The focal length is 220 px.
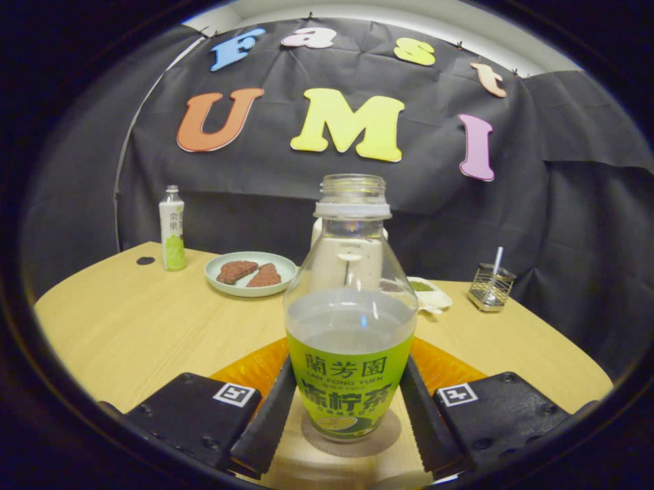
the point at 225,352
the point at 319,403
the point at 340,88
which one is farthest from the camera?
the point at 340,88

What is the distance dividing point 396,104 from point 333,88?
21.4cm

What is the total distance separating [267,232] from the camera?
612 mm

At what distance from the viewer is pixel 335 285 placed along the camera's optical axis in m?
0.090

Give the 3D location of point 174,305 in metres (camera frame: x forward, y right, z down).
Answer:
(0.303, -0.274, 0.118)

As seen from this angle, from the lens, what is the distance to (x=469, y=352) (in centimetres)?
23.5

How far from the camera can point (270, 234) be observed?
61.2cm

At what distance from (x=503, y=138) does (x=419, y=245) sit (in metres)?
0.634

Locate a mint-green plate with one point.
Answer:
[249,285]

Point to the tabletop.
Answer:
(133, 327)

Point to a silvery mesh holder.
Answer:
[490,288]

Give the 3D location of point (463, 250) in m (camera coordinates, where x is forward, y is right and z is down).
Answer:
(0.620, 0.444, 0.017)

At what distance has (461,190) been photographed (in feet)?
1.923

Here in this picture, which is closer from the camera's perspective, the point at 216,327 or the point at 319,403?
the point at 319,403

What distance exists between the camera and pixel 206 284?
1.337 feet

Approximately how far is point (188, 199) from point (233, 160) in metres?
0.206

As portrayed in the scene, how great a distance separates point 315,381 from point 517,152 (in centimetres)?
102.5

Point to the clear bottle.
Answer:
(350, 307)

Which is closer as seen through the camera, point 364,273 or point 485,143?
point 364,273

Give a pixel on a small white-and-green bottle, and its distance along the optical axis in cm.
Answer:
(172, 231), 40.2 cm

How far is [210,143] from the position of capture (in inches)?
22.20

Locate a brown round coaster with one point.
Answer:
[385,439]

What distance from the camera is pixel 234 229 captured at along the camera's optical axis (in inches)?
24.06
